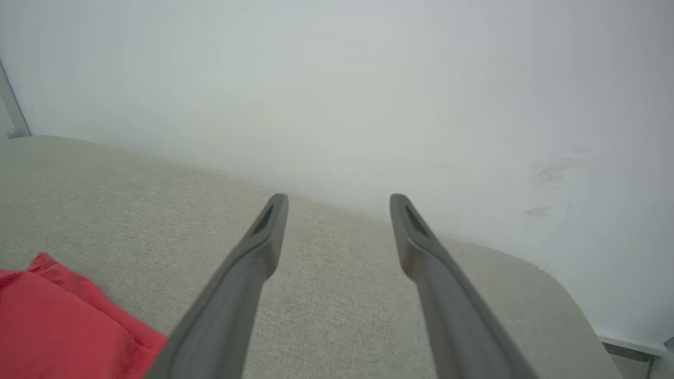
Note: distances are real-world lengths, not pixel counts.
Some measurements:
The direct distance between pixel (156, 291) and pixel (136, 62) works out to 57.8 centimeters.
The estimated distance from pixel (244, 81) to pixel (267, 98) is 6.0 centimeters.
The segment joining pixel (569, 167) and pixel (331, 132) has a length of 46.9 centimeters.
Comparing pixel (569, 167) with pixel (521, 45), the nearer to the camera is pixel (521, 45).
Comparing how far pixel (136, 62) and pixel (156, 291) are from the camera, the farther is pixel (136, 62).
